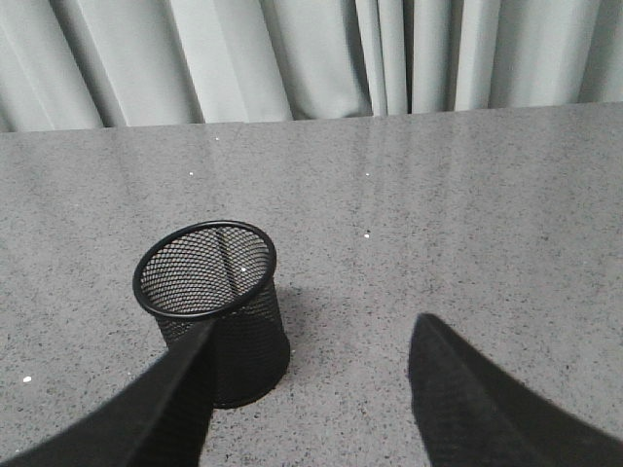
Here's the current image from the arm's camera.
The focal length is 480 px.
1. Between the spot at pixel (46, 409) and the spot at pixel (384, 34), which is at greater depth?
The spot at pixel (384, 34).
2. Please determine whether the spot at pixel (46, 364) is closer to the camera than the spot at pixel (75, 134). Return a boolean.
True
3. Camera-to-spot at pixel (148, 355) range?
368 mm.
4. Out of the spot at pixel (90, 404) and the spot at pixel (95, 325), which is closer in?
The spot at pixel (90, 404).
